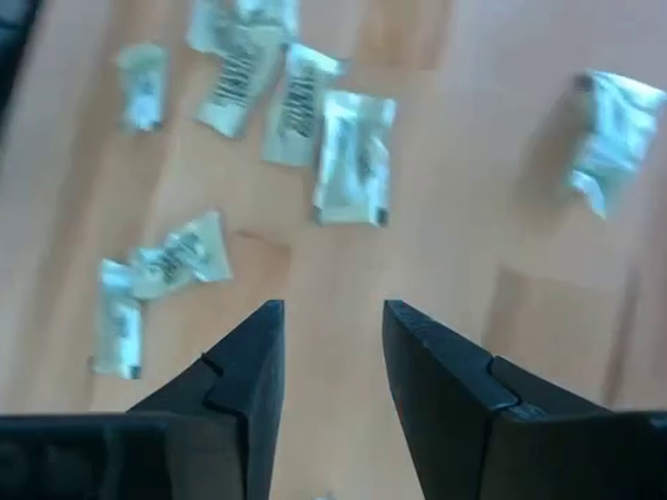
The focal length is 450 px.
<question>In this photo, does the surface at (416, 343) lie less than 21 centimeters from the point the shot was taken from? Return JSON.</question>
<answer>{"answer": true}</answer>
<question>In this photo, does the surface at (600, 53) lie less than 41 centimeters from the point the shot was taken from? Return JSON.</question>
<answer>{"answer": true}</answer>
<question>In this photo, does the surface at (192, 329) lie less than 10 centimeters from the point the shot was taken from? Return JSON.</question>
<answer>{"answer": false}</answer>
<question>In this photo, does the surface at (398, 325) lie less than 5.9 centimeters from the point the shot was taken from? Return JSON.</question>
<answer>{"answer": false}</answer>
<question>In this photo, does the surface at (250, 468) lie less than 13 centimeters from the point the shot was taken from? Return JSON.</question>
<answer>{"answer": true}</answer>
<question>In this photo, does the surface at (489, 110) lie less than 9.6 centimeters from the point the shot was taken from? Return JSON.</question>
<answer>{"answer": false}</answer>
